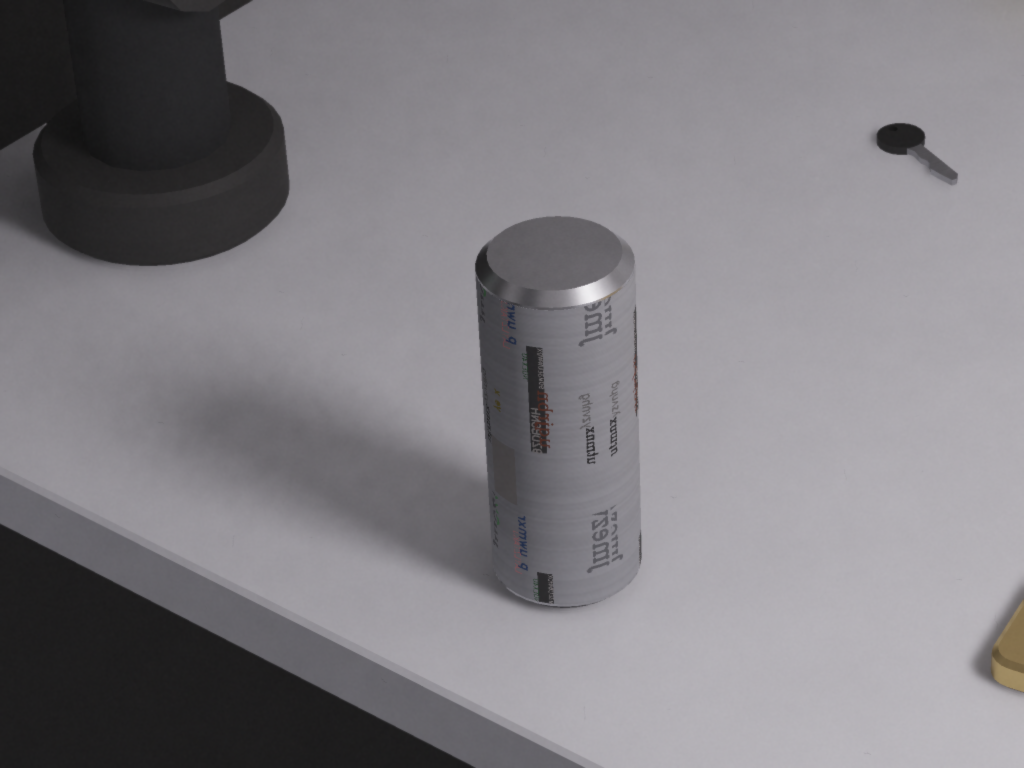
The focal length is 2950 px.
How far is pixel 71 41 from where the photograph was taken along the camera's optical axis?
1.207 meters

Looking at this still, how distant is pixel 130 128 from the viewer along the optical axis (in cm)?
120.8

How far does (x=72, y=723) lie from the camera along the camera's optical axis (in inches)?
58.61

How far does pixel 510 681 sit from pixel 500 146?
13.88 inches

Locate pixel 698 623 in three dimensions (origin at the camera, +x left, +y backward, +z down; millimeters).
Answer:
(-65, -1025, 83)

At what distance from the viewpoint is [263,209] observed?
1233 mm

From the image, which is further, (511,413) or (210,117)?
(210,117)

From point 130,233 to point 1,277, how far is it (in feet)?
0.193

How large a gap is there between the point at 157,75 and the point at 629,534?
30.6 centimetres

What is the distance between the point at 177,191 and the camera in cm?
120.5

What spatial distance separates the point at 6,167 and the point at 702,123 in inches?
12.06

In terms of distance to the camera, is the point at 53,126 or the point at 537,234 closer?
the point at 537,234

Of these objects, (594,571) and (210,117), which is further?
(210,117)

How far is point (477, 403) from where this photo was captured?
3.727ft

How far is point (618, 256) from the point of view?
0.971 meters

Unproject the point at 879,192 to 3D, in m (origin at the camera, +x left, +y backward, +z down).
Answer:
(-0.155, -1.247, -0.081)

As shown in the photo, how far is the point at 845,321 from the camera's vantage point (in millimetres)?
1170
